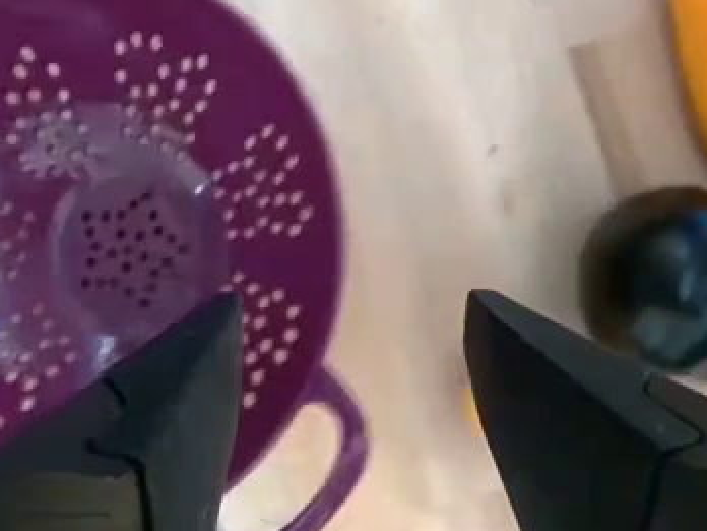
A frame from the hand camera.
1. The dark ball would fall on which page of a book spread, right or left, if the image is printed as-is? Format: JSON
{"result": "right"}
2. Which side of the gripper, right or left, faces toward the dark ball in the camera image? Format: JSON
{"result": "right"}
